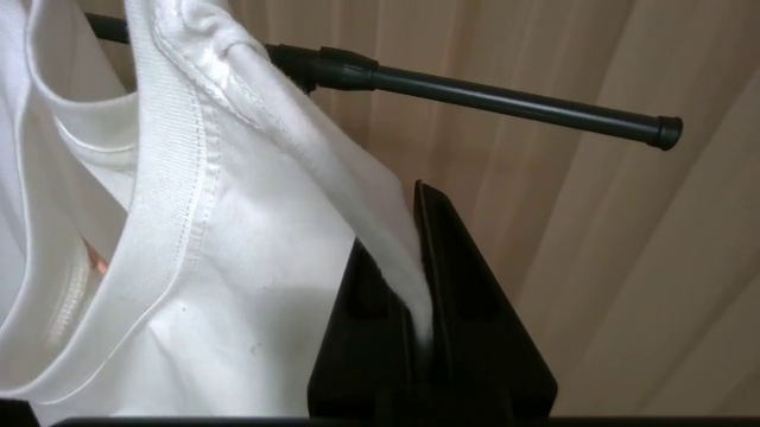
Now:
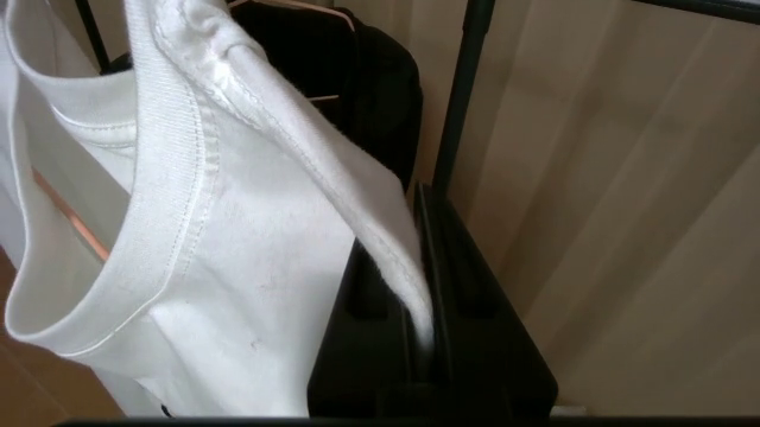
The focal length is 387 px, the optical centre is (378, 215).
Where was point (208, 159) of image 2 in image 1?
moved
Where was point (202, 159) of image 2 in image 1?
moved
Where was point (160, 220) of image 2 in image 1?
moved
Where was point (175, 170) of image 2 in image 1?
moved
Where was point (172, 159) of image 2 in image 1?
moved
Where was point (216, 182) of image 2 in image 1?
moved
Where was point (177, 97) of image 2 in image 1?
moved
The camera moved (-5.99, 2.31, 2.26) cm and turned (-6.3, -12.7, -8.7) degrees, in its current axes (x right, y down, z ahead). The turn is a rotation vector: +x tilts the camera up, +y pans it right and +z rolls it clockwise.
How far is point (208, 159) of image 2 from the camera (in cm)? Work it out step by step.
In image 1: it moved, so can't triangulate
Depth by eye ≈ 13.5 cm
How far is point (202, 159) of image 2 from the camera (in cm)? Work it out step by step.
In image 1: it moved, so can't triangulate
Depth by eye ≈ 13.6 cm
